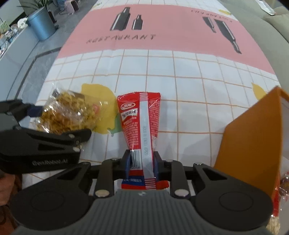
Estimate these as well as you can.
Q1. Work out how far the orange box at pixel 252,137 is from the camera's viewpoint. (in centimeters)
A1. around 9.8cm

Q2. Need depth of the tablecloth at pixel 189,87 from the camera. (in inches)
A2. around 8.2in

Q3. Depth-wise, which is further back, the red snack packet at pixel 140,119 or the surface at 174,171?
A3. the red snack packet at pixel 140,119

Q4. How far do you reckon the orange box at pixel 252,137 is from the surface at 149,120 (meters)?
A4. around 0.110m

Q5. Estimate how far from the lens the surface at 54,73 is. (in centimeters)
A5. around 24.7cm

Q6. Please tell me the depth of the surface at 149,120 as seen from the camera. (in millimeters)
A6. around 142mm

